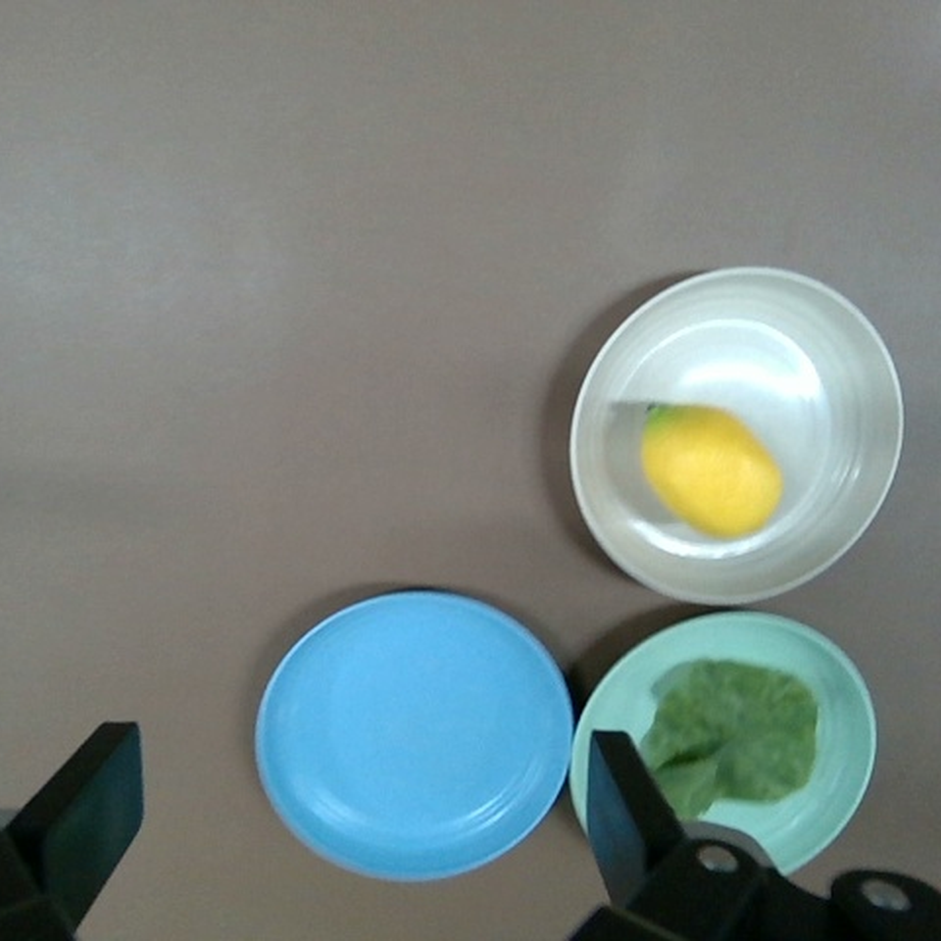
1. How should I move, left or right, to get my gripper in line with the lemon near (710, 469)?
right
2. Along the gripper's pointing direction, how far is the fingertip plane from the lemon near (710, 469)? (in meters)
0.250 m
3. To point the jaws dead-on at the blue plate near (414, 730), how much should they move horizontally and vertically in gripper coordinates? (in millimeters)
right: 10 mm, down: 130 mm
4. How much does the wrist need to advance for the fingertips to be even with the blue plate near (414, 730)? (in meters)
0.320 m
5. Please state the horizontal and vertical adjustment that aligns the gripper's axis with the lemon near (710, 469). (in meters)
right: 0.170 m, up: 0.046 m
